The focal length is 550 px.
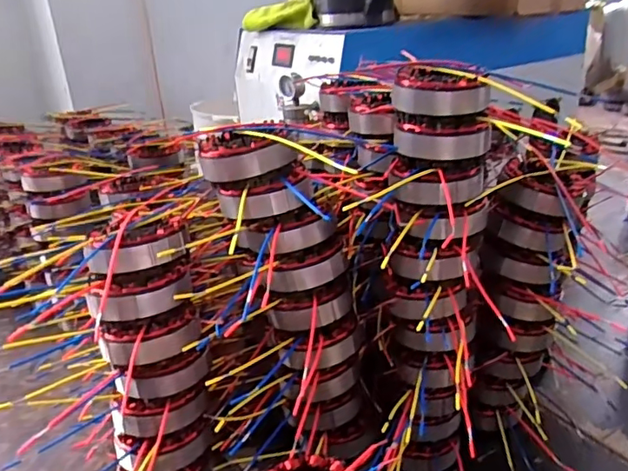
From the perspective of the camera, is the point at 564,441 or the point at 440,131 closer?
the point at 440,131

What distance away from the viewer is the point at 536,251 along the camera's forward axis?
0.54 metres

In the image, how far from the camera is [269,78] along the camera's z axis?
3.560 feet

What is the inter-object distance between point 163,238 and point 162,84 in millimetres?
1851

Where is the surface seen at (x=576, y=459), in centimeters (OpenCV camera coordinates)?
(28.2, 24.1, 57.8)

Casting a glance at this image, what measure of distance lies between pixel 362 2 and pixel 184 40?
1.32m

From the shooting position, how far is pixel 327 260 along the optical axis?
0.52 meters

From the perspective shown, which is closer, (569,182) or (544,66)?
(569,182)

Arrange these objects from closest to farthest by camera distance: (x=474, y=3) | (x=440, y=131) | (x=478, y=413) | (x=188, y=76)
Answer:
(x=440, y=131)
(x=478, y=413)
(x=474, y=3)
(x=188, y=76)

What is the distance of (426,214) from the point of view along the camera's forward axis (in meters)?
0.50

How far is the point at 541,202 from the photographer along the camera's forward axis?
0.53 meters

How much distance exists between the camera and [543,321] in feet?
1.86

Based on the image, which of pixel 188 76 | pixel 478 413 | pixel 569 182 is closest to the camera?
pixel 569 182

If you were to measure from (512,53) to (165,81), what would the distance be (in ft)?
4.69

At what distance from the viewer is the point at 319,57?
962 millimetres

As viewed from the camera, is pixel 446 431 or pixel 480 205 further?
pixel 446 431

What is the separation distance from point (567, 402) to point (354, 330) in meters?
0.30

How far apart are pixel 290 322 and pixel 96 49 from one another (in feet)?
5.20

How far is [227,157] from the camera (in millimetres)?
476

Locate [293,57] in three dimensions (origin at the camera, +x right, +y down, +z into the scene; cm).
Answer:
(-3.8, -32.6, 102.1)

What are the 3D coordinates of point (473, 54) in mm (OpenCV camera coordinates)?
(341, -386, 1158)

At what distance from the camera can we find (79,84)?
182.3cm

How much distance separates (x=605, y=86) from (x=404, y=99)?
7.071 feet
